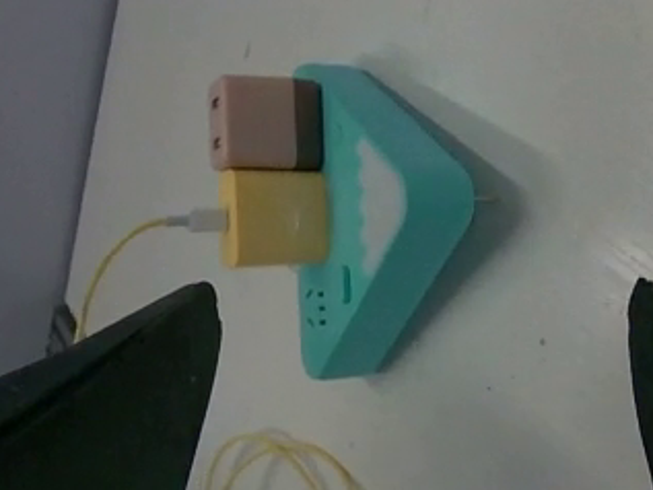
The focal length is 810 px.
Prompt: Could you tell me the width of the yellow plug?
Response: Maybe 4.3 cm.

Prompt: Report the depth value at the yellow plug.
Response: It's 34.9 cm away.

